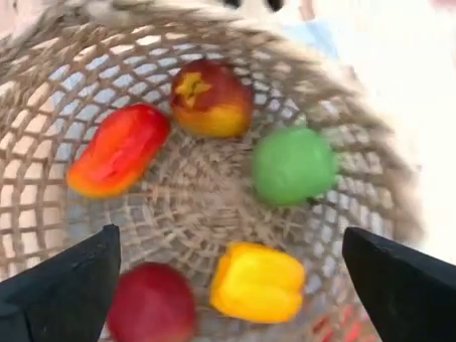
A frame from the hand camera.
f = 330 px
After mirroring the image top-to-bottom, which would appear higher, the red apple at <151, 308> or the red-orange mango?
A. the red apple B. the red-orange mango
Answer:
A
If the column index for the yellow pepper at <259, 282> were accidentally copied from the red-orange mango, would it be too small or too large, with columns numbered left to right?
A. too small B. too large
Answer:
A
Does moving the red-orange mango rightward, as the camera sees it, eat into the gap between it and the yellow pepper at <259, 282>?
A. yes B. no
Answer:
A
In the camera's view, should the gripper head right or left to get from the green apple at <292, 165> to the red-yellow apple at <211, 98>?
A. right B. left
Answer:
B
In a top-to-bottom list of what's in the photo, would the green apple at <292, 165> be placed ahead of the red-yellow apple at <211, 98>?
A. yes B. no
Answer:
B
